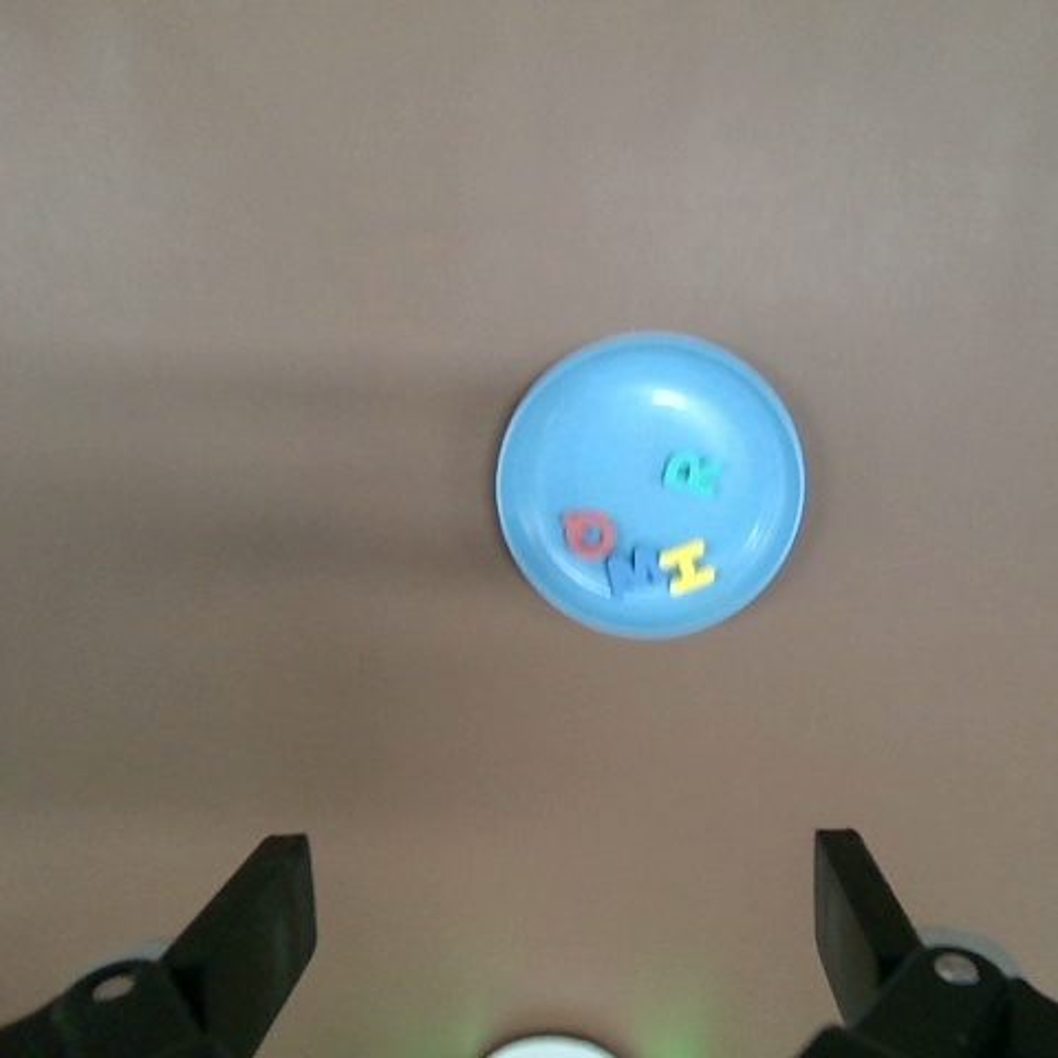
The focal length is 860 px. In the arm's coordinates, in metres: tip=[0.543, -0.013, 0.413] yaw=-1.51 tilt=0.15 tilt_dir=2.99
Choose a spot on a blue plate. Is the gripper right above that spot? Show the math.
Blue plate: at (649, 483)
Where the gripper would land: (619, 458)
Gap right in the picture ≈ 0.019 m
Gap up in the picture ≈ -0.017 m
Picture right, in the arm's axes = (cos(yaw), sin(yaw)) = (cos(-1.51), sin(-1.51)) = (0.061, -0.998)
Picture up, in the arm's axes = (-sin(yaw), cos(yaw)) = (0.998, 0.061)
Move = gap right * picture right + gap up * picture up = 0.019 * (0.061, -0.998) + (-0.017) * (0.998, 0.061) = (-0.016, -0.020) m
Target = tip + move = (0.543, -0.013) + (-0.016, -0.020) = (0.527, -0.033) m
Length of the move = sqrt((-0.016)^2 + (-0.020)^2) = 0.026 m
Lined up (within 0.02 m)? 0.026 >= 0.02, so no
